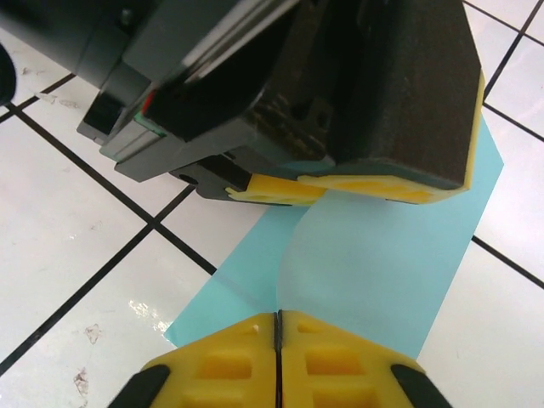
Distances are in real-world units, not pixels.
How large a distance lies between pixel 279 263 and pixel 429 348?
0.257ft

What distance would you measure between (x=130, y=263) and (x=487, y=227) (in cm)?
18.6

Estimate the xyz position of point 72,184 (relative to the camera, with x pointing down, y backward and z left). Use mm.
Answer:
(-11, -163, 97)

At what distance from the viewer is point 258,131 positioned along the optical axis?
51mm

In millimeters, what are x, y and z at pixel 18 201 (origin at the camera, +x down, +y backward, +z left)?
(-3, -155, 118)

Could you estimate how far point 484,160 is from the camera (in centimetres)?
20.4

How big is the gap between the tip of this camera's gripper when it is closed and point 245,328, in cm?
1.7

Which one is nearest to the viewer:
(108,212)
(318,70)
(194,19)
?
(194,19)

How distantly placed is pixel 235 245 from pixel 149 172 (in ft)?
0.259

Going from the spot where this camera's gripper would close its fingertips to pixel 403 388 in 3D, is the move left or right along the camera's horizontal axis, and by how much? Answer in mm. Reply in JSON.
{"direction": "right", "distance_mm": 20}

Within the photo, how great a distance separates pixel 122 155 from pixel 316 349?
66mm

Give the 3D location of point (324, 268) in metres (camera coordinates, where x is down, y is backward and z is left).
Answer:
(0.029, -0.160, -0.025)

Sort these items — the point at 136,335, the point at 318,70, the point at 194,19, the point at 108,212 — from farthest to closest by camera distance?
the point at 108,212 → the point at 136,335 → the point at 318,70 → the point at 194,19

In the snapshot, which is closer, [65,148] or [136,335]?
[136,335]

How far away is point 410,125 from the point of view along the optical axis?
0.062 metres

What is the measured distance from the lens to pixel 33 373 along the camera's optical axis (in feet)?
0.418

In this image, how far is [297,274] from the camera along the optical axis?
0.517ft

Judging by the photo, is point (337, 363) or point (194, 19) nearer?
point (194, 19)

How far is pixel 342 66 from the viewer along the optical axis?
0.069 metres

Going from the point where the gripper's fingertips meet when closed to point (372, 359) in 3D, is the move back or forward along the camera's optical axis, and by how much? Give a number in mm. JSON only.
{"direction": "back", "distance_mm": 28}

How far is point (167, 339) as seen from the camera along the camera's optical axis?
0.455 feet

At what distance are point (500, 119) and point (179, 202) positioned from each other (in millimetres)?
213

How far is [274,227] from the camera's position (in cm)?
16.7

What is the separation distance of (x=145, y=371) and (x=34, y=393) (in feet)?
0.323

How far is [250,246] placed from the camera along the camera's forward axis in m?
0.161

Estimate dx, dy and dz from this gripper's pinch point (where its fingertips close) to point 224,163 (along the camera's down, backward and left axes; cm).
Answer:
(-4.7, -0.3, 1.5)

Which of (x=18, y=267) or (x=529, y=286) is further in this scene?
(x=529, y=286)
